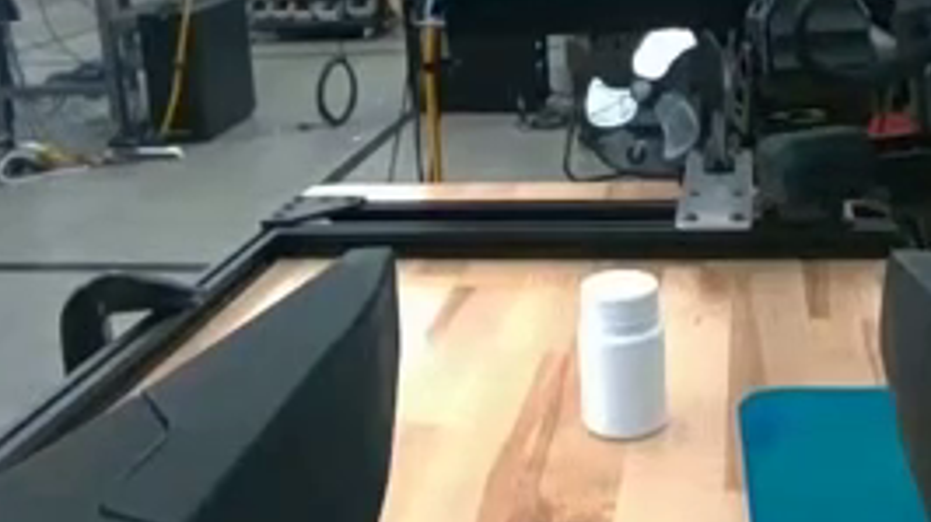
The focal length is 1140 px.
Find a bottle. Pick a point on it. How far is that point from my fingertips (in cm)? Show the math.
Where the fingertips would meet: pixel (647, 300), depth ~ 11.0 cm
Bottle: pixel (617, 352), depth ~ 50.4 cm
Ahead = object depth - fingertip depth = 50.4 - 11.0 = 39.4 cm
Right of the fingertips ~ 2.4 cm
Down from the fingertips ~ 9.2 cm
Straight-line distance = sqrt(ahead**2 + right**2 + down**2) = sqrt(39.4**2 + 2.4**2 + 9.2**2) = 40.5 cm
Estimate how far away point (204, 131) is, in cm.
397.3
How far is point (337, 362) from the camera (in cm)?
8.3
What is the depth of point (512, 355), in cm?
58.5
